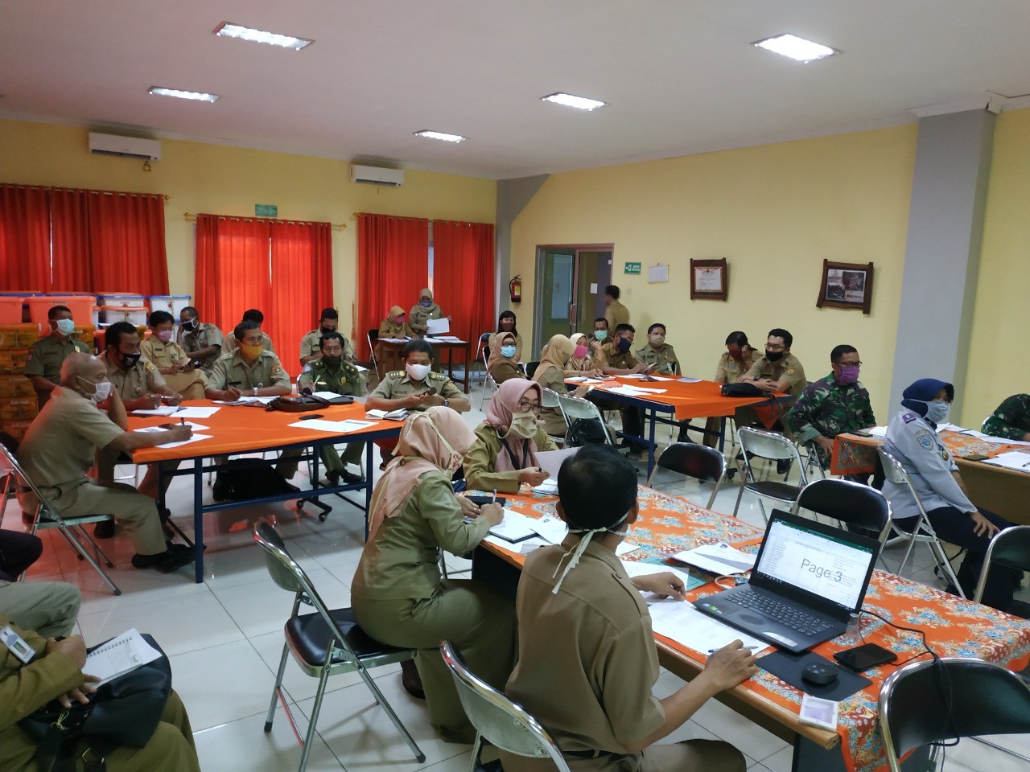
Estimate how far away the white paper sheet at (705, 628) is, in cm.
184.6
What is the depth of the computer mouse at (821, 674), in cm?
159.8
